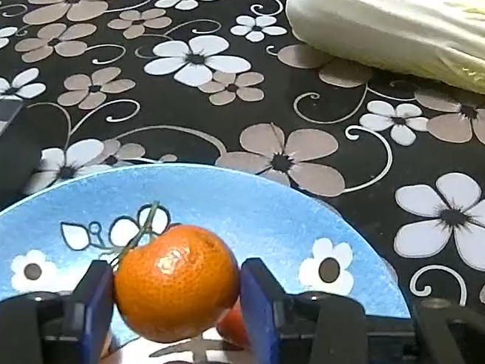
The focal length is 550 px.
Sliding the cabbage toward the stemmed mandarin @ (176,281)? Push it left or right, as the camera sees it? Answer: left
If the cabbage got shoved away from the stemmed mandarin @ (176,281), would it move to the right from the camera's view? Answer: yes
Suppose a life-size photo of the cabbage is scaled to the real-world size of the stemmed mandarin @ (176,281). Does it get enlarged? Answer: no
If a depth cutoff kept only the closer of the stemmed mandarin @ (176,281) and the cabbage, would the stemmed mandarin @ (176,281) be cut out? Answer: no
If this scene were split into depth-ordered layers for compositing, would the layer for the cabbage sit below the layer for the stemmed mandarin @ (176,281)? Answer: yes
